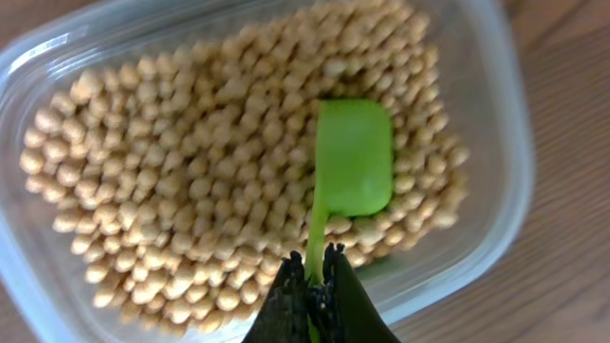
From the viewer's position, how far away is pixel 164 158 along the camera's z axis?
0.113 metres

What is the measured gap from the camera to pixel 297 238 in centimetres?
12.3

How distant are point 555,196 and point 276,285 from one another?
19.6 cm

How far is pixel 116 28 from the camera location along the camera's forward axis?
0.097 meters

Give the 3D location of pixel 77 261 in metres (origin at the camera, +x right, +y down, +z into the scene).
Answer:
(-0.070, 0.028, 0.105)

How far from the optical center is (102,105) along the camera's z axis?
10.2 centimetres

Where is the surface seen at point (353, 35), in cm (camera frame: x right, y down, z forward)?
(1.6, -4.6, 11.4)

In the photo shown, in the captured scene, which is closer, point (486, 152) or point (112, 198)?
point (112, 198)

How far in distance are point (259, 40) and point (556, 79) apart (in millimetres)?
175

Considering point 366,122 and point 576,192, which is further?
point 576,192

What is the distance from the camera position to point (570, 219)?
208mm

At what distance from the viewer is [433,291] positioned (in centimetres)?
19.2

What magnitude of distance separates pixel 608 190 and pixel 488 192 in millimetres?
83

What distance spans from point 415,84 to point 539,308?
0.182 meters

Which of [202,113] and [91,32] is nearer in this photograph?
[91,32]

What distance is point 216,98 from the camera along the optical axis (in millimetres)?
115

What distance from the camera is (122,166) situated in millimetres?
108
